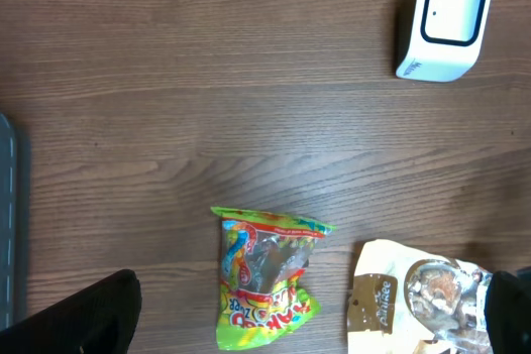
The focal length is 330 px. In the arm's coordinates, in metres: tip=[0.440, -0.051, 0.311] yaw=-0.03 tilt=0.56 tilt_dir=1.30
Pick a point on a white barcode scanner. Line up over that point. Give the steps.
White barcode scanner: pixel (442, 17)
Where the gripper would land: (270, 222)
Offset right in the image ~ 0.190 m
Offset up in the image ~ 0.239 m
Image right, in the arm's axes = (cos(yaw), sin(yaw)) = (cos(-0.03), sin(-0.03)) = (1.000, -0.030)
Image up, in the arm's axes = (-sin(yaw), cos(yaw)) = (0.030, 1.000)
Move = offset right * image right + offset up * image up = 0.190 * (1.000, -0.030) + 0.239 * (0.030, 1.000) = (0.197, 0.233) m
New position = tip + move = (0.440, -0.051) + (0.197, 0.233) = (0.637, 0.182) m
Distance to move = sqrt(0.197**2 + 0.233**2) = 0.305 m
Lined up before moving (within 0.02 m)? 0.305 >= 0.02, so no
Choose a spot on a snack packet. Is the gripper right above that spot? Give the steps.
Snack packet: pixel (270, 239)
Where the gripper would land: (270, 222)
Offset right in the image ~ 0.000 m
Offset up in the image ~ -0.019 m
Image right, in the arm's axes = (cos(yaw), sin(yaw)) = (cos(-0.03), sin(-0.03)) = (1.000, -0.030)
Image up, in the arm's axes = (-sin(yaw), cos(yaw)) = (0.030, 1.000)
Move = offset right * image right + offset up * image up = 0.000 * (1.000, -0.030) + (-0.019) * (0.030, 1.000) = (-0.001, -0.019) m
New position = tip + move = (0.440, -0.051) + (-0.001, -0.019) = (0.439, -0.070) m
Distance to move = sqrt((-0.001)**2 + (-0.019)**2) = 0.019 m
Lined up (within 0.02 m)? 0.019 < 0.02, so yes
